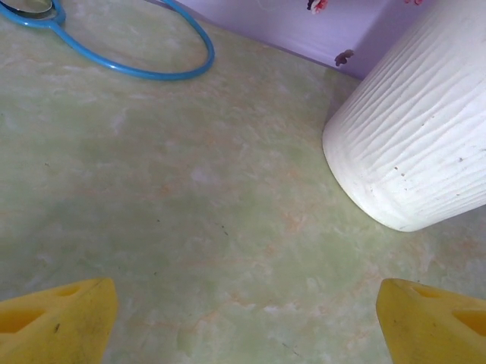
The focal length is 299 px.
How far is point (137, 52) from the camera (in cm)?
37.3
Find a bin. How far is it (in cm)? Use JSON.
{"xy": [417, 136], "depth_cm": 30.7}
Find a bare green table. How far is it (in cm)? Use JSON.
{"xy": [227, 227], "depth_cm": 29.8}
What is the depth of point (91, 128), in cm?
28.6
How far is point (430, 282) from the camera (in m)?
0.395
